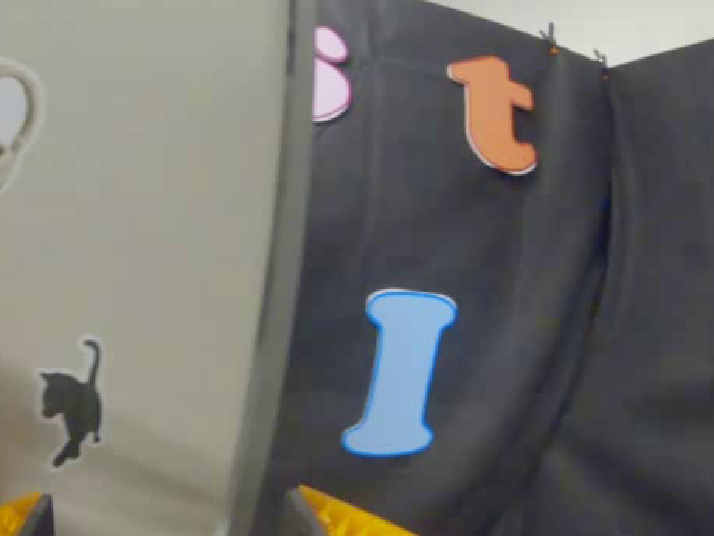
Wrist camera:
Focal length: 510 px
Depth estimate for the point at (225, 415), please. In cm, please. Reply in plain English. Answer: The point at (225, 415) is at a depth of 25.7 cm.
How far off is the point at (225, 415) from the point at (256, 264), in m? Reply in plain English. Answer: The vector from the point at (256, 264) to the point at (225, 415) has a length of 0.097 m.
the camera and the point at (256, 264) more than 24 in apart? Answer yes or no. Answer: No.
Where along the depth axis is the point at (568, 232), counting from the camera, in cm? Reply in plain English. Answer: The z-distance from the camera to the point at (568, 232) is 89.0 cm.
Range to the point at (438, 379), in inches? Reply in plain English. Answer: In camera coordinates, the point at (438, 379) has a depth of 31.2 in.
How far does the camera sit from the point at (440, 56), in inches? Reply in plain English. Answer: Looking through the camera, the point at (440, 56) is about 33.6 in away.
